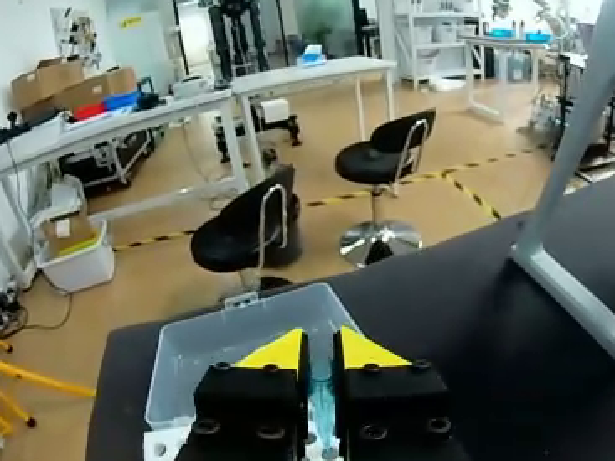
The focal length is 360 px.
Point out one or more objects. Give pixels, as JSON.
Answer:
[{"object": "tip box", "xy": [205, 357]}]

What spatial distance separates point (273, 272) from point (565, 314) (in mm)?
1399

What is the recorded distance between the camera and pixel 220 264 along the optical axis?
106.0 centimetres

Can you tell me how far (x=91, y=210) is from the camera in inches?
95.61

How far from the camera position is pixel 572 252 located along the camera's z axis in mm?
288

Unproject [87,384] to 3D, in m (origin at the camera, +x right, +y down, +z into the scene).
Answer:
(-0.842, 0.612, 1.090)

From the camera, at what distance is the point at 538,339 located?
0.222 metres

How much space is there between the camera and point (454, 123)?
2.836m

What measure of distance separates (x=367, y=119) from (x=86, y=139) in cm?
253.8

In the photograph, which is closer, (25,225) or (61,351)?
(61,351)

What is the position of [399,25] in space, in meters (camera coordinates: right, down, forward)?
(1.191, -2.634, 3.956)

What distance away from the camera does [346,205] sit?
1.977m

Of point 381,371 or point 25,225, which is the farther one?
point 25,225

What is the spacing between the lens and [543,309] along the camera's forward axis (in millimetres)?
244

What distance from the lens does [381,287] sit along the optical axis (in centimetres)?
30.5

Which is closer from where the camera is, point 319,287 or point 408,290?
point 319,287

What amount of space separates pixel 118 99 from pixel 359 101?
55.70 inches

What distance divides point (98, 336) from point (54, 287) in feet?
2.027
